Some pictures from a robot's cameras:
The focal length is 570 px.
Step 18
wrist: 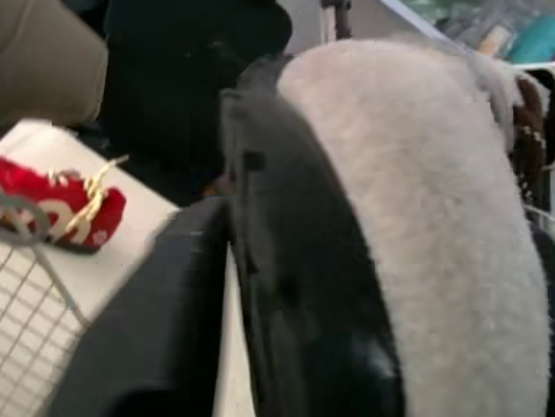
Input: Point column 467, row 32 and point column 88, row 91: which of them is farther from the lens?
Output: point column 467, row 32
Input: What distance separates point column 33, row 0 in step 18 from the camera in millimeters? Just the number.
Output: 184
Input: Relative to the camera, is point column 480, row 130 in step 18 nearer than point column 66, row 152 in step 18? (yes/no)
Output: yes
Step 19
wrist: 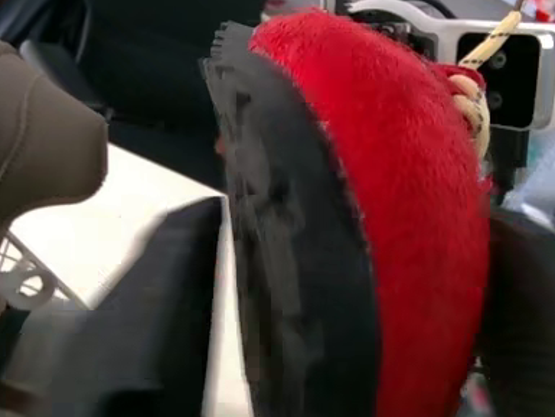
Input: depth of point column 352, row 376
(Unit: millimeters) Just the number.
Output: 69
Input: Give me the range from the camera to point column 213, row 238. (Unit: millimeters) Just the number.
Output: 81
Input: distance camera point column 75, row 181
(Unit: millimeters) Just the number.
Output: 198
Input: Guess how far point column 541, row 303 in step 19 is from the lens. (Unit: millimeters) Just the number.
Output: 67
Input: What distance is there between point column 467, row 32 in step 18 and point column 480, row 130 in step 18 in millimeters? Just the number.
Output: 1656
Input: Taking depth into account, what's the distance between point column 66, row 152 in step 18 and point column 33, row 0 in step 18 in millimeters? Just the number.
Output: 543
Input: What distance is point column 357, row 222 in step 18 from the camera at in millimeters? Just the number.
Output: 61
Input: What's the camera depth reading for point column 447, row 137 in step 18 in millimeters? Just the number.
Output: 61
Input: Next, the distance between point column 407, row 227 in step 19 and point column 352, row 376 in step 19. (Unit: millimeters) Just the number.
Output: 19
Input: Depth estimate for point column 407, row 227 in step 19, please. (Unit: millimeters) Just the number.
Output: 65
